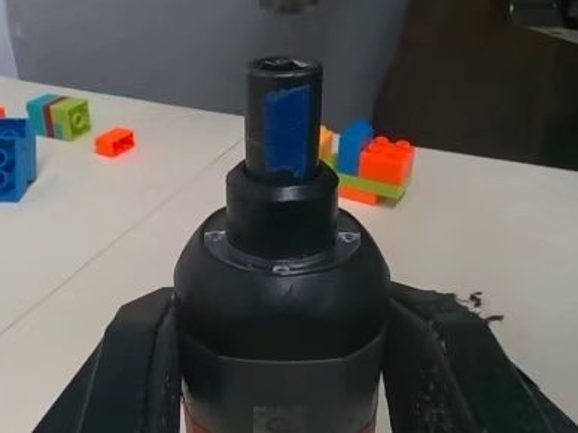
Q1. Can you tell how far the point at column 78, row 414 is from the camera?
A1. 6.5 cm

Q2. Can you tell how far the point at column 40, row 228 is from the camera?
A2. 38.4 cm

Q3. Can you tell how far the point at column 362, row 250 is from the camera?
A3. 8.6 cm

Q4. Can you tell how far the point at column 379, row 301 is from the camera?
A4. 8.5 cm

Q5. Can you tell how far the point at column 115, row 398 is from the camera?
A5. 6.6 cm

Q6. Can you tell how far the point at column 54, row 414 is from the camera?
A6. 6.6 cm

